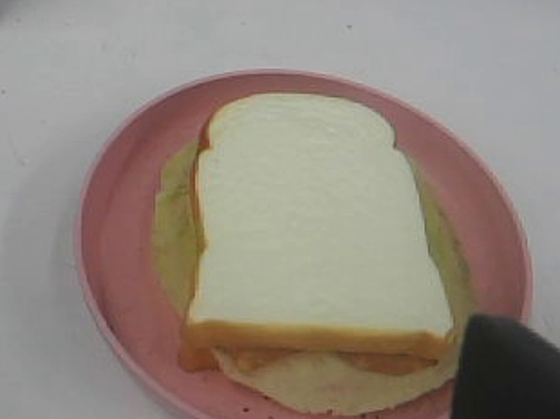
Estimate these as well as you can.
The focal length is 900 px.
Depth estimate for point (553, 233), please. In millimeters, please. 484 millimeters
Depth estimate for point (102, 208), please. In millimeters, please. 432 millimeters
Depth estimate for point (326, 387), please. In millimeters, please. 391 millimeters
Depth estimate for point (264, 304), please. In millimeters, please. 371 millimeters
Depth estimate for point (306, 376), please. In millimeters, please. 389 millimeters
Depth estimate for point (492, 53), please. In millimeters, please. 566 millimeters
